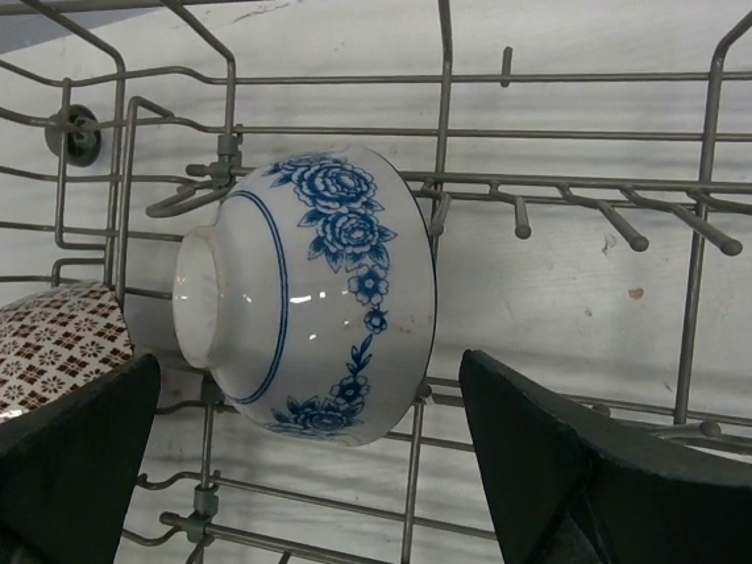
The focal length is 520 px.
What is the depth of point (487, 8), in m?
0.249
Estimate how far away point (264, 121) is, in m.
0.287
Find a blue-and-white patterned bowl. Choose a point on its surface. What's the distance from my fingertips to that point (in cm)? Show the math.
Where the fingertips would meet: at (310, 358), depth: about 14.8 cm
Blue-and-white patterned bowl: at (306, 291), depth: about 14.9 cm
Forward = object depth - fingertip depth = 14.9 - 14.8 = 0.1 cm
Right of the fingertips: about -0.1 cm
Down from the fingertips: about -1.9 cm
Distance = sqrt(forward^2 + right^2 + down^2) = sqrt(0.1^2 + (-0.1)^2 + (-1.9)^2) = 1.9 cm
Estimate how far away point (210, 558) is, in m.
0.294
